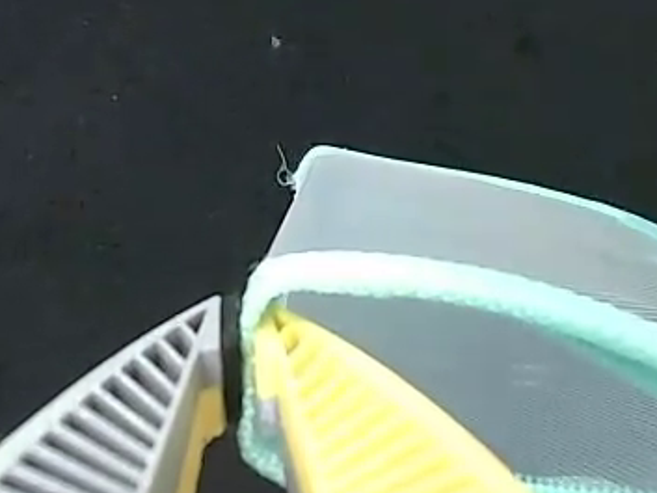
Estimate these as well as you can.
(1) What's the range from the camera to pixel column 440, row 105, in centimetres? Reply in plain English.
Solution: Along the camera's viewing axis, pixel column 440, row 105 is 33.4 cm out.
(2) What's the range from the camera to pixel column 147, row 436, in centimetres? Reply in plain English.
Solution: Along the camera's viewing axis, pixel column 147, row 436 is 9.8 cm out.
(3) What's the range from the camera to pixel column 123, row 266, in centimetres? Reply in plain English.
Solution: Along the camera's viewing axis, pixel column 123, row 266 is 28.5 cm out.
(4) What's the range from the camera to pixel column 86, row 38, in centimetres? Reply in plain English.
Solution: Along the camera's viewing axis, pixel column 86, row 38 is 30.8 cm out.
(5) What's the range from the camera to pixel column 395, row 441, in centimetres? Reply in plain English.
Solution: Along the camera's viewing axis, pixel column 395, row 441 is 10.2 cm out.
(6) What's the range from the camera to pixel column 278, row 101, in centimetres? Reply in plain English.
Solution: Along the camera's viewing axis, pixel column 278, row 101 is 31.8 cm out.
